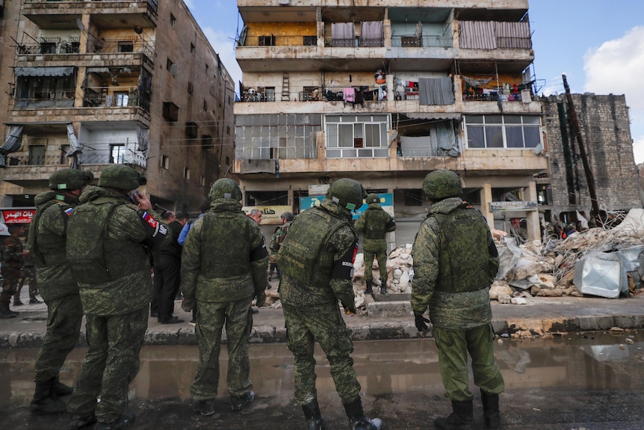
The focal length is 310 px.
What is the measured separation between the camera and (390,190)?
53.3ft

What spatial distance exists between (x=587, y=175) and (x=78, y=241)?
24716 millimetres

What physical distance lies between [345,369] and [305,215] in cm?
121

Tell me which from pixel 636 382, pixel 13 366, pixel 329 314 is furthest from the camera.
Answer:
pixel 13 366

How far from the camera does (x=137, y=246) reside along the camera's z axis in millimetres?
2549

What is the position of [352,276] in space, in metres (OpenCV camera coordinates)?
(0.23, 0.46, 2.30)

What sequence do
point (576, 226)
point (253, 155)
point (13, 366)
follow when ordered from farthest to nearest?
point (576, 226) → point (253, 155) → point (13, 366)

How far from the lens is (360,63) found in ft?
55.7

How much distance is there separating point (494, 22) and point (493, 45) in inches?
52.2

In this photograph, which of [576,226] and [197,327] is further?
[576,226]

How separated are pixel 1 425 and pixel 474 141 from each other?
702 inches

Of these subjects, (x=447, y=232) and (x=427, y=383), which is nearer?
(x=447, y=232)

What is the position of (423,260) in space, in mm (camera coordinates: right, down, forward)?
(783, 350, 2344)

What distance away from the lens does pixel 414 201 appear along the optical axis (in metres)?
18.0

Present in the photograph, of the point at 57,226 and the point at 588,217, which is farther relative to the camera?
the point at 588,217

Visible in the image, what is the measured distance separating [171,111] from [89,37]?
18.2 feet

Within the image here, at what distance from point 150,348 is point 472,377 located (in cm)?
417

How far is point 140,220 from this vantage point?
2457 millimetres

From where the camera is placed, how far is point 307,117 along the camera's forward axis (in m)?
15.8

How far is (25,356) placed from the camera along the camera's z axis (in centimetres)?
415

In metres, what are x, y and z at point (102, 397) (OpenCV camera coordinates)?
(-1.64, 1.36, 2.28)

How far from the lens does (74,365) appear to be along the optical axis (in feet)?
12.5

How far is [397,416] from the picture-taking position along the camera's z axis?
2523mm
